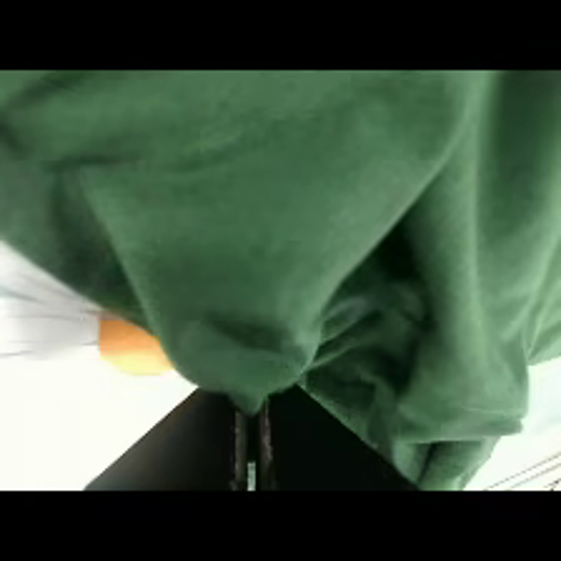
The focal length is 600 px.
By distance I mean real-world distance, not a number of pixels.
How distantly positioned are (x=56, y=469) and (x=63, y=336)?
0.160ft

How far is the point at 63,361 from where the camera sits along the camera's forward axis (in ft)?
0.484

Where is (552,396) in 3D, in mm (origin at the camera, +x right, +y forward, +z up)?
(188, 388, -69)

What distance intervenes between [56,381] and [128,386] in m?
0.021

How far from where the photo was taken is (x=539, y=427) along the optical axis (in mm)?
416

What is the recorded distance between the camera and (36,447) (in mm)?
160

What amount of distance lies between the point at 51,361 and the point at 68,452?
0.036 m

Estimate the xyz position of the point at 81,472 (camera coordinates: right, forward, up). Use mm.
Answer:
(-52, 175, -53)

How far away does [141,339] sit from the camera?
0.147m

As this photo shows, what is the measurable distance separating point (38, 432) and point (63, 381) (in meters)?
0.018

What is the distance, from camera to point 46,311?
0.136 metres

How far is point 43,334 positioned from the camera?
0.139m

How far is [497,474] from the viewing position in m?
0.434

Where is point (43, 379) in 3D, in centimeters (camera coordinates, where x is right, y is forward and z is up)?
(-5.3, 14.8, -2.2)

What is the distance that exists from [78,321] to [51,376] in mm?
18

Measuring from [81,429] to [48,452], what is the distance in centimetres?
1.0

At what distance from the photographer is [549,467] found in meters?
0.507

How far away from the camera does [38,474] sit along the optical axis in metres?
0.167
